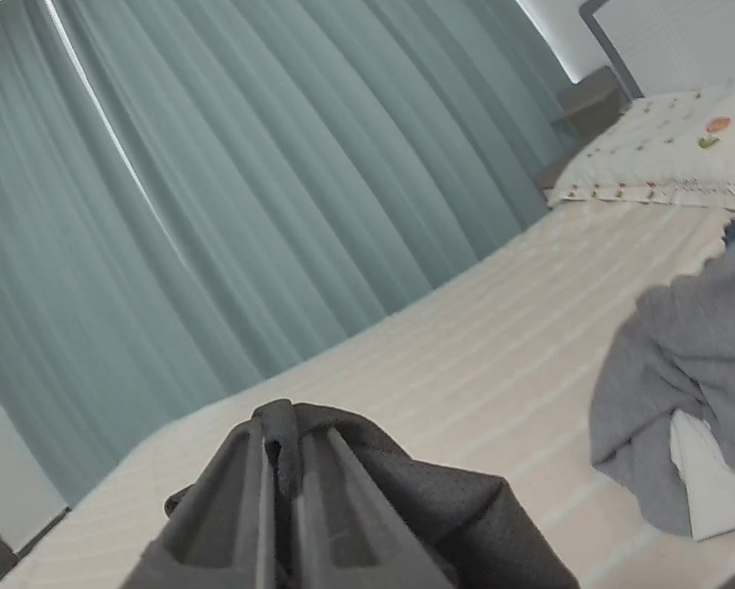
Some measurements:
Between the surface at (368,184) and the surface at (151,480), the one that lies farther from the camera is the surface at (368,184).
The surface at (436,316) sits 0.97 m from the camera.
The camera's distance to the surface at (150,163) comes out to 1.33 m.
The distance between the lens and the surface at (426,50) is 1.28 m.
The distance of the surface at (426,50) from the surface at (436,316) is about 1.00 m.
